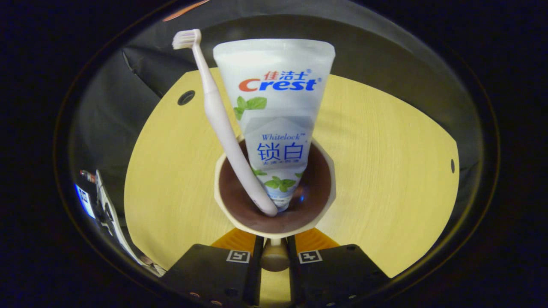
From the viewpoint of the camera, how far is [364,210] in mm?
189

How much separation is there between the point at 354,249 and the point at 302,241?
0.039 meters

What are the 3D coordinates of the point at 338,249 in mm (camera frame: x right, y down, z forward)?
(44, 61, 69)

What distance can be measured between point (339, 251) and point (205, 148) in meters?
0.257

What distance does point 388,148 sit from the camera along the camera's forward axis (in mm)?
208

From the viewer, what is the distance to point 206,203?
0.707 ft

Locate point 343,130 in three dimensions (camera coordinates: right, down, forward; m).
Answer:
(0.128, -0.074, 0.222)

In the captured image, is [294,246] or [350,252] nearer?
[350,252]

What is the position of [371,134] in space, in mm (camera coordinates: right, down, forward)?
(192, -71, 215)

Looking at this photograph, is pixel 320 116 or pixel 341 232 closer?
pixel 341 232

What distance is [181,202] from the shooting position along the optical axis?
0.724ft

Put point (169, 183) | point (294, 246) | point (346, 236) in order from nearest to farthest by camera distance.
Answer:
point (294, 246), point (346, 236), point (169, 183)

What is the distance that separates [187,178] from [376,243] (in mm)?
388

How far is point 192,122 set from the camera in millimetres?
255

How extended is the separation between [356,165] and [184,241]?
36.5cm

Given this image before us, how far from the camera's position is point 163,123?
0.882ft

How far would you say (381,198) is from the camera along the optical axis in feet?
0.625

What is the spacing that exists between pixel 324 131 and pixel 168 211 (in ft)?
1.160

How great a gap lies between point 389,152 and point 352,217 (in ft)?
0.539

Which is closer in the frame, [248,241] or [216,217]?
[248,241]

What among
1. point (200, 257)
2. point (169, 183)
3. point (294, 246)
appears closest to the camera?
point (200, 257)

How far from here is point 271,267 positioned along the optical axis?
0.076 metres

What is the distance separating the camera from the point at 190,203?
0.218 meters
